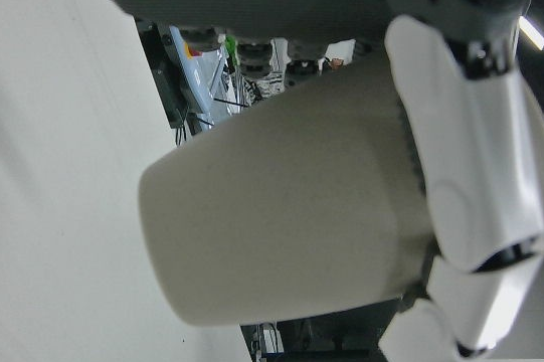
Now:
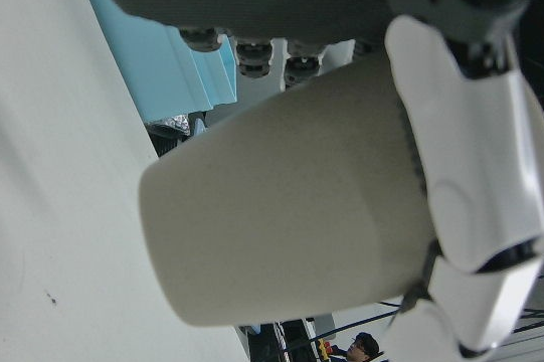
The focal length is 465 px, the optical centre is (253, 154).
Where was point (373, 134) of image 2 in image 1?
moved
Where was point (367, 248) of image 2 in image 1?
moved
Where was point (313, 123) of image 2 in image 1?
moved
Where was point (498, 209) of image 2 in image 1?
moved
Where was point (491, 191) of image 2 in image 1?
moved
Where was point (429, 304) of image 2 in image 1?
on the gripper
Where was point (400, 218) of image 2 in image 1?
moved
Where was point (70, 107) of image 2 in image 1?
out of view
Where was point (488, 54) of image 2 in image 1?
on the gripper
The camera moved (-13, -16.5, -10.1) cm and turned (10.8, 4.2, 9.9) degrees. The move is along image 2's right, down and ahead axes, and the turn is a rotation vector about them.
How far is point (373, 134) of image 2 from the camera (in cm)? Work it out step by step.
In image 1: it moved, so can't triangulate
Depth by eye: about 10.9 cm
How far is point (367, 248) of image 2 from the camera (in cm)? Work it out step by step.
In image 1: it moved, so can't triangulate
Depth by eye: about 10.7 cm
